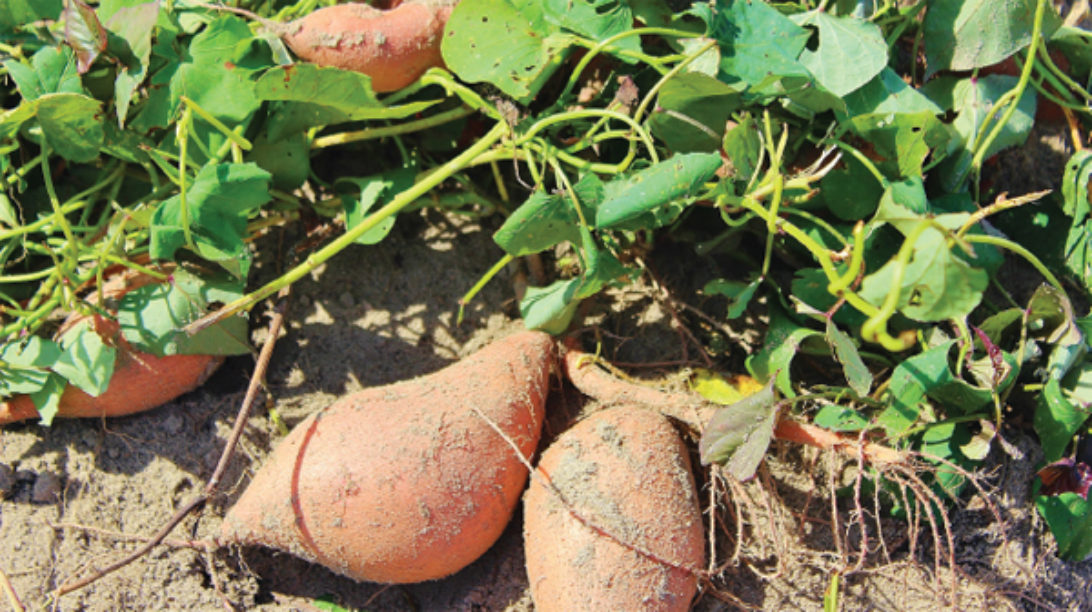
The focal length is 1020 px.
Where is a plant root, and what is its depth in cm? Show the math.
Position in the image: (221, 465)
Opposite edges: (57, 596), (290, 286)
Size in the image = √((290 - 57)² + (596 - 286)²) = 388 px
Actual size ≈ 19.5 cm
Distance from the camera = focal length × actual size / size in the image = 1020 × 19.5 / 388 = 51.3 cm
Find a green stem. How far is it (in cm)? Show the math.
Position in the image: (355, 232)
Opposite edges: (192, 334), (505, 130)
Size in the image = √((505 - 192)² + (334 - 130)²) = 374 px
Actual size ≈ 17.5 cm
Distance from the camera = focal length × actual size / size in the image = 1020 × 17.5 / 374 = 47.7 cm
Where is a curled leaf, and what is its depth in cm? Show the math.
Position in the image: (741, 434)
Opposite edges: (719, 463), (774, 377)
Size in the image = √((774 - 719)² + (463 - 377)²) = 102 px
Actual size ≈ 4.5 cm
Distance from the camera = focal length × actual size / size in the image = 1020 × 4.5 / 102 = 45.0 cm
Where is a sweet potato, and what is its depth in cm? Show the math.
Position in the image: (406, 470)
Opposite edges: (221, 540), (545, 394)
Size in the image = √((545 - 221)² + (540 - 394)²) = 355 px
Actual size ≈ 16.4 cm
Distance from the camera = focal length × actual size / size in the image = 1020 × 16.4 / 355 = 47.1 cm
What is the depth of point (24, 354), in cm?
49.9
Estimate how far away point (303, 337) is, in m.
0.54
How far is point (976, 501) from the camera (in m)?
0.49
